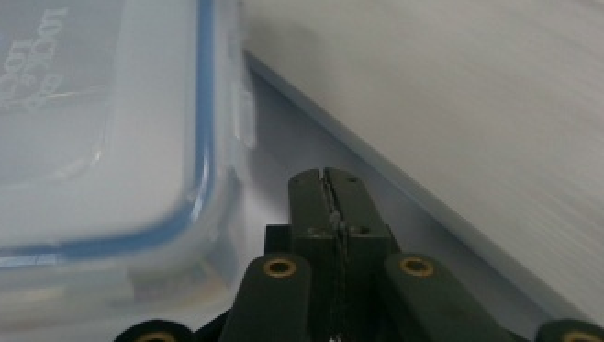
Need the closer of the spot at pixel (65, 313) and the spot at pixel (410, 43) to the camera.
the spot at pixel (65, 313)
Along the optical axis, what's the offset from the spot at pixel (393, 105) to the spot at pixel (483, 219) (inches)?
around -1 inch
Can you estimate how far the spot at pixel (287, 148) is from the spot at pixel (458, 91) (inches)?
around 3 inches
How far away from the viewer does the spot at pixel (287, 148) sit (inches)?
around 7 inches
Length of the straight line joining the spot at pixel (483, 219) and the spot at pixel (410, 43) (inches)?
around 3 inches
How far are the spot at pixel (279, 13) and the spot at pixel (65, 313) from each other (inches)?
around 6 inches
